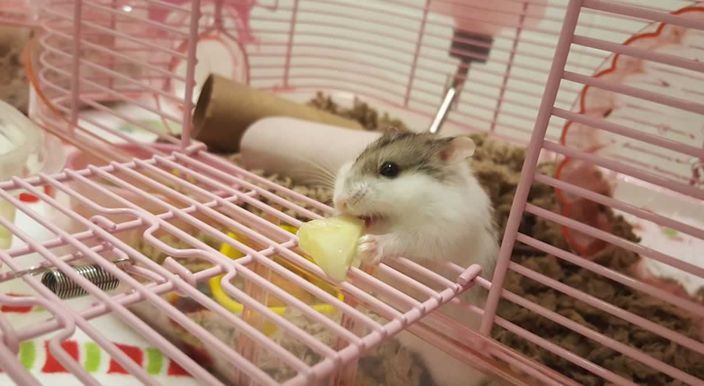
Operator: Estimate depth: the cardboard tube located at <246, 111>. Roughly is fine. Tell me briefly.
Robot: Roughly 456 millimetres.
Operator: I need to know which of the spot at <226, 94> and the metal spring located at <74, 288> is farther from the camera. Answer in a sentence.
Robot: I think the spot at <226, 94>.
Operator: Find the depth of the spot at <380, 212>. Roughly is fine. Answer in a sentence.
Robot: That's 284 millimetres.
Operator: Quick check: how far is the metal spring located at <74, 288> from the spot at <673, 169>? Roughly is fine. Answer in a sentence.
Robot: They're about 260 millimetres apart.
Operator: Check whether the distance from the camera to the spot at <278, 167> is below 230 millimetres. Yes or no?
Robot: No.
